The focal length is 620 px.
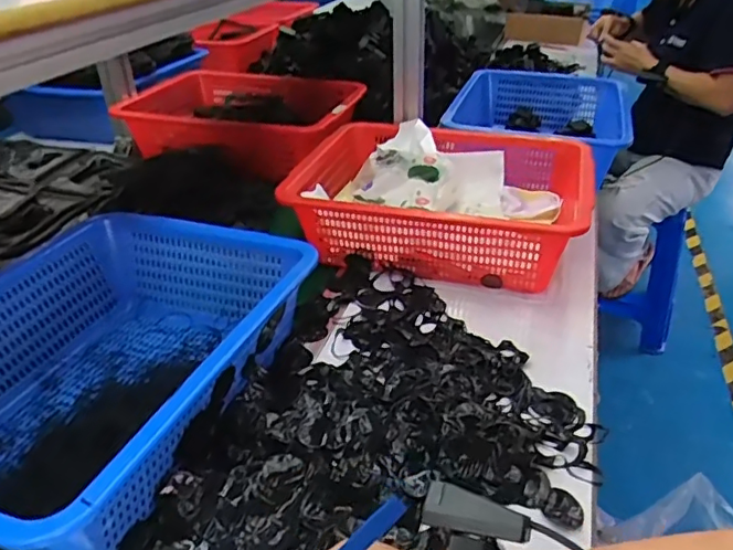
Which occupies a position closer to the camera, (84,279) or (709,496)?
(84,279)

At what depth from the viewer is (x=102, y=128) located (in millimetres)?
1223

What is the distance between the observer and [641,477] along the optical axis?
4.453 ft

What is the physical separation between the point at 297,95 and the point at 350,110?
21.8 centimetres

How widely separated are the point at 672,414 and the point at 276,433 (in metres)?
1.290

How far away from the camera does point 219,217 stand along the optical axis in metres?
0.960

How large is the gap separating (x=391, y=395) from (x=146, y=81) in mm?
888

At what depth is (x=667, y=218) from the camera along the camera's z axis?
5.029 ft

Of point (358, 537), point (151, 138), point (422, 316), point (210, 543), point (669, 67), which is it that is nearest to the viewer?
point (358, 537)

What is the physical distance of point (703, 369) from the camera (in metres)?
1.667

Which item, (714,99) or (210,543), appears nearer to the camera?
(210,543)

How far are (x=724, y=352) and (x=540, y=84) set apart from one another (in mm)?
1039

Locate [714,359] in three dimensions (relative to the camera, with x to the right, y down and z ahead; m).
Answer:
(0.993, 0.241, 1.693)

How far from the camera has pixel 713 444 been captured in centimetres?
143.0

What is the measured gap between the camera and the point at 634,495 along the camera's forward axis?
1.331m

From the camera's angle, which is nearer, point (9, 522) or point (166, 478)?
point (9, 522)

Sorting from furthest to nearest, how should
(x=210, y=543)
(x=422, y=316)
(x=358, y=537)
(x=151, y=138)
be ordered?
1. (x=151, y=138)
2. (x=422, y=316)
3. (x=210, y=543)
4. (x=358, y=537)

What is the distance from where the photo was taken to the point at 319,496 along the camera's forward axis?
1.703ft

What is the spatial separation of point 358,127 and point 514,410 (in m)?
0.511

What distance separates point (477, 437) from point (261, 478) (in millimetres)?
194

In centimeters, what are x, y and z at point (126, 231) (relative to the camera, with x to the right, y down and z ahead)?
(-27.7, -5.0, 73.5)

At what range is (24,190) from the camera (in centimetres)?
94.0

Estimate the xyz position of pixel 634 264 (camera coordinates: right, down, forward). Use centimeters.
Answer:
(72.2, -2.8, 161.6)
